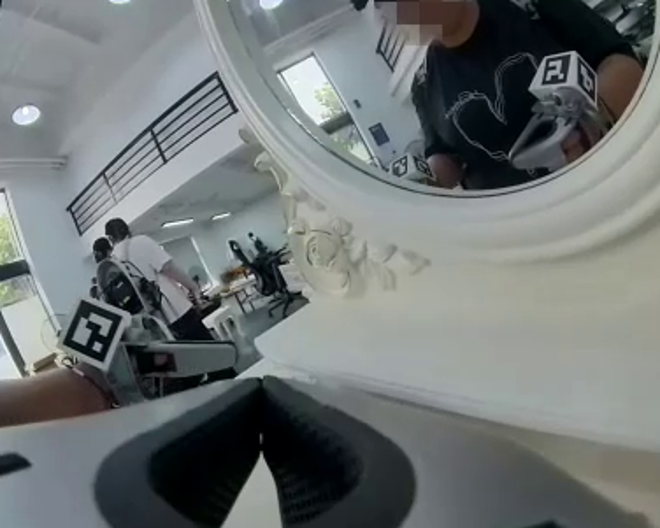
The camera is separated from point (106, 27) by 230cm.
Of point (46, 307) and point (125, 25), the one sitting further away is point (46, 307).
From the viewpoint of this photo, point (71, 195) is 379cm away.
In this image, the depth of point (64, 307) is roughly 337cm.
